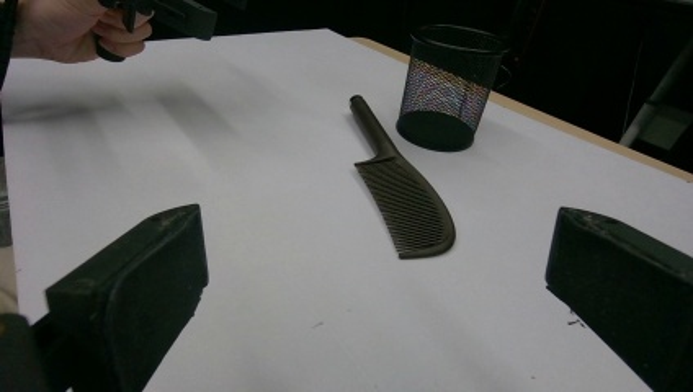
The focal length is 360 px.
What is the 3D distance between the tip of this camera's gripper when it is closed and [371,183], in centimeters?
17.5

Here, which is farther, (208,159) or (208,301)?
(208,159)

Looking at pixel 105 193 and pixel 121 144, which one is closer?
pixel 105 193

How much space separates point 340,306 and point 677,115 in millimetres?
1667

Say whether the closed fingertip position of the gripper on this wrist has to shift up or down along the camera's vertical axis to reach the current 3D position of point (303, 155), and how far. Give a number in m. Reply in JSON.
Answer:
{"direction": "up", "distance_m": 0.042}

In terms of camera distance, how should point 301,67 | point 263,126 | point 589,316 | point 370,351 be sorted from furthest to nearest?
point 301,67, point 263,126, point 370,351, point 589,316

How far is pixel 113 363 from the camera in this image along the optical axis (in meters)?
0.056

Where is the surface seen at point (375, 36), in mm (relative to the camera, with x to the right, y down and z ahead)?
(130, -702, 1569)

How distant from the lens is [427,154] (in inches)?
13.48

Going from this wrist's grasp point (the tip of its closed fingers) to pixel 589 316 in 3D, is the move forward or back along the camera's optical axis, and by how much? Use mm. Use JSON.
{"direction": "back", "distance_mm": 38}

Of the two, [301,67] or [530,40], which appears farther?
[530,40]

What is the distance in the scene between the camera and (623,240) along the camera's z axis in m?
0.067

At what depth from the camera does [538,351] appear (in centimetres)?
18.7

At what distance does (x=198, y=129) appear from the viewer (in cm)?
33.9

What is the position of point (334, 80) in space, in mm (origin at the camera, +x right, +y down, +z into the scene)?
(-16, -154, 477)

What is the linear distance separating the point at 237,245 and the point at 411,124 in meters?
0.209

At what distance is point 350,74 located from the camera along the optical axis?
0.503 meters

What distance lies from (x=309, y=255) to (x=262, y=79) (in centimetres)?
30.8

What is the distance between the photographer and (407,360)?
0.582ft

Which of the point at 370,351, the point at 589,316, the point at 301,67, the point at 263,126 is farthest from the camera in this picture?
the point at 301,67

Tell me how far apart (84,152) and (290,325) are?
0.784 ft

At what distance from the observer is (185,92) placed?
0.404 meters

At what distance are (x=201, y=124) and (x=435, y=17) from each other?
5.275ft

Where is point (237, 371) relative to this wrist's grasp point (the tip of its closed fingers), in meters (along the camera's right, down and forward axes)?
(-0.059, 0.076, 0.053)

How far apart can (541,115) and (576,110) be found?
124.1cm

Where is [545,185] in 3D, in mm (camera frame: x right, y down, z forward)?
(179, -9, 317)

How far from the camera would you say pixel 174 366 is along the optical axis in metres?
0.164
